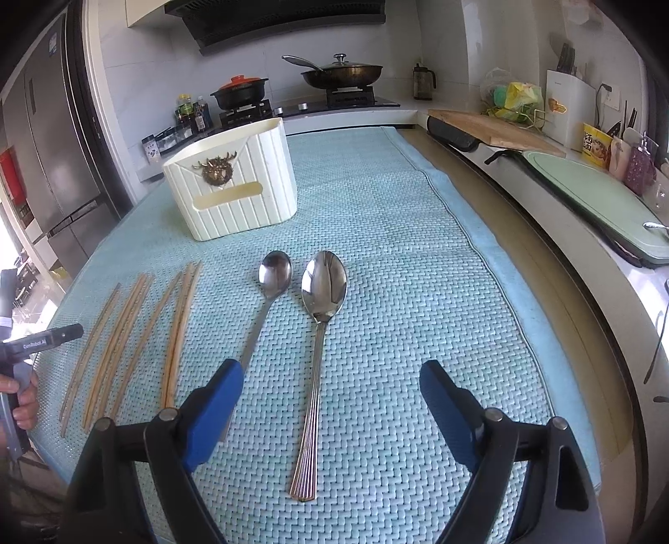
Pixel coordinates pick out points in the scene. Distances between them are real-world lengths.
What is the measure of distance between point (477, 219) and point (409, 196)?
0.107 meters

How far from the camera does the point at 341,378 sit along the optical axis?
0.177 metres

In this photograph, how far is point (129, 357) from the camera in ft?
0.682

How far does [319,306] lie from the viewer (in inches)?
8.35

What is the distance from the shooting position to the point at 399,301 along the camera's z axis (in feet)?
0.713

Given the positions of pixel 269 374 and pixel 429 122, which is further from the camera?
pixel 429 122

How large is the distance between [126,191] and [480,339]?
112.3 cm

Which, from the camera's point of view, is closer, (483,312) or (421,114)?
(483,312)

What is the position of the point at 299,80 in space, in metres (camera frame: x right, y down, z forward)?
(-0.154, -1.041, 0.957)

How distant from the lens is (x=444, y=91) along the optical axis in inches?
29.99

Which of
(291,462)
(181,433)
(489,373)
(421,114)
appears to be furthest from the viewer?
(421,114)

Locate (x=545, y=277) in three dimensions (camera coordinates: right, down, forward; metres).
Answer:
(0.236, -0.014, 0.210)

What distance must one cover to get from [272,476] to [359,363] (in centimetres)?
10.3

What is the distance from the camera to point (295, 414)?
0.530ft

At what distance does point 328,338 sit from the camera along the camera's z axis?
202 millimetres

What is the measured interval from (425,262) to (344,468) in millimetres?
199

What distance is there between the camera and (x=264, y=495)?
0.121 metres

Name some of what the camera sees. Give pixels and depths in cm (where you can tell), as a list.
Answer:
- green cutting board (593,197)
- wooden board (493,130): 35.8 cm
- pan (342,72): 66.2 cm
- cream utensil holder (235,187): 28.5 cm
- red-lidded pot (240,89): 72.7 cm
